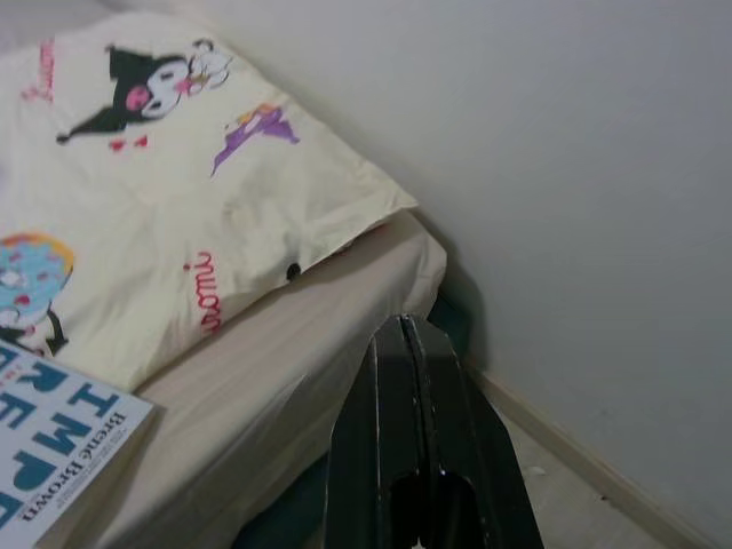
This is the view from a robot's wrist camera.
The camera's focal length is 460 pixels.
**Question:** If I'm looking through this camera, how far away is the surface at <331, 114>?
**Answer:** Approx. 0.671 m

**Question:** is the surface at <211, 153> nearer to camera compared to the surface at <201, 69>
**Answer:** Yes

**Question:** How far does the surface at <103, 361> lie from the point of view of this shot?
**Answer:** Approx. 0.481 m

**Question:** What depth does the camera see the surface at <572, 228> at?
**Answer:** Approx. 0.478 m

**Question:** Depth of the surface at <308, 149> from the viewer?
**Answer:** Approx. 0.586 m

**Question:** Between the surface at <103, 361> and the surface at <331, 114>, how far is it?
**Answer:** Approx. 0.428 m

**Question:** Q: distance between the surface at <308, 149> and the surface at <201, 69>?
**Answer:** Approx. 0.274 m

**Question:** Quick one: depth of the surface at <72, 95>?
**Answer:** Approx. 0.719 m

